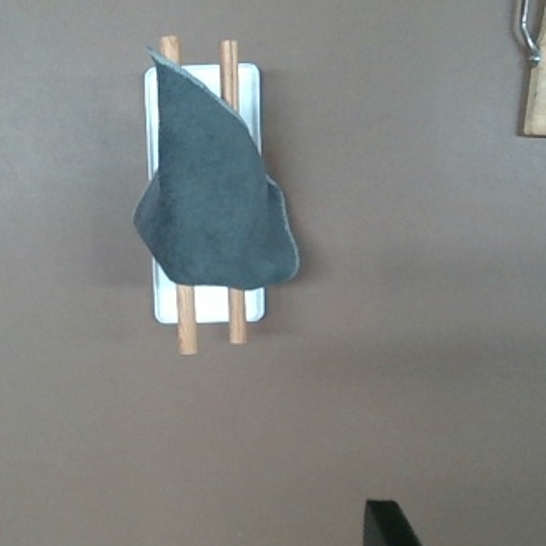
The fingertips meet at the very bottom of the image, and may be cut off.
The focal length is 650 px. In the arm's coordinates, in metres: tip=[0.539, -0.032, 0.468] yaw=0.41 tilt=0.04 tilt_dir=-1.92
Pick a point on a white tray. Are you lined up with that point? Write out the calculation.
White tray: pixel (213, 308)
Going straight down, the gripper lands at: (220, 301)
Error right in the image ≈ -0.006 m
Error up in the image ≈ -0.007 m
Image right, in the arm's axes = (cos(yaw), sin(yaw)) = (cos(0.41), sin(0.41)) = (0.917, 0.399)
Image up, in the arm's axes = (-sin(yaw), cos(yaw)) = (-0.399, 0.917)
Move = error right × image right + error up × image up = -0.006 × (0.917, 0.399) + (-0.007) × (-0.399, 0.917) = (-0.003, -0.009) m
Goal = tip + move = (0.539, -0.032) + (-0.003, -0.009) = (0.536, -0.041) m
Length of the move = √((-0.003)² + (-0.009)²) = 0.009 m
Lined up (within 0.02 m)? 0.009 < 0.02, so yes
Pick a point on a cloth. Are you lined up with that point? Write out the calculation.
Cloth: pixel (208, 217)
Going straight down, the gripper lands at: (220, 301)
Error right in the image ≈ -0.004 m
Error up in the image ≈ 0.079 m
Image right, in the arm's axes = (cos(yaw), sin(yaw)) = (cos(0.41), sin(0.41)) = (0.917, 0.399)
Image up, in the arm's axes = (-sin(yaw), cos(yaw)) = (-0.399, 0.917)
Move = error right × image right + error up × image up = -0.004 × (0.917, 0.399) + 0.079 × (-0.399, 0.917) = (-0.035, 0.071) m
Goal = tip + move = (0.539, -0.032) + (-0.035, 0.071) = (0.504, 0.039) m
Length of the move = √((-0.035)² + 0.071²) = 0.079 m
Lined up (within 0.02 m)? 0.079 ≥ 0.02, so no
